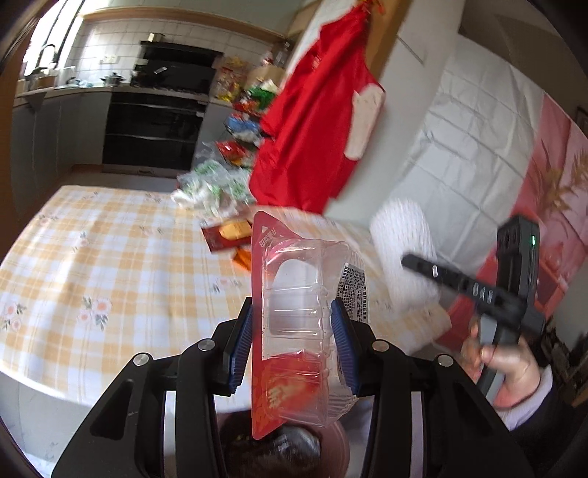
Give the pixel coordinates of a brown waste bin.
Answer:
(338, 445)

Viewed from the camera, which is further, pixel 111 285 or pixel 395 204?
pixel 111 285

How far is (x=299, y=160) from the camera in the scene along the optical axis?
708mm

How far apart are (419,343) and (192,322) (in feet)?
1.700

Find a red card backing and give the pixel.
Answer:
[294,313]

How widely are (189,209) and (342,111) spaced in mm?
570

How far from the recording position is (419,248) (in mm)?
208

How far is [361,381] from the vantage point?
0.065m

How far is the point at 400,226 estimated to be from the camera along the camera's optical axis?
0.219m

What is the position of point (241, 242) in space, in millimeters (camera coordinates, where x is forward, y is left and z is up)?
(525, 121, 4)

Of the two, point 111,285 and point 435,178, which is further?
point 435,178

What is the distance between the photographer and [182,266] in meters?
0.410

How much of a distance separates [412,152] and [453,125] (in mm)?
255

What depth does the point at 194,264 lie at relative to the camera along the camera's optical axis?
0.428 m

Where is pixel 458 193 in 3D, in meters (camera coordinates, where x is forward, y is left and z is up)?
(0.778, -0.728, 0.221)

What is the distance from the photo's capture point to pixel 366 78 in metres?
0.586

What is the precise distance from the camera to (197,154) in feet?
4.632

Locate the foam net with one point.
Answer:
[402, 250]

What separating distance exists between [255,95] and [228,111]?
0.559 metres

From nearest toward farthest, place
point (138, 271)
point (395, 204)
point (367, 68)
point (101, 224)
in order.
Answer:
point (395, 204) → point (138, 271) → point (101, 224) → point (367, 68)
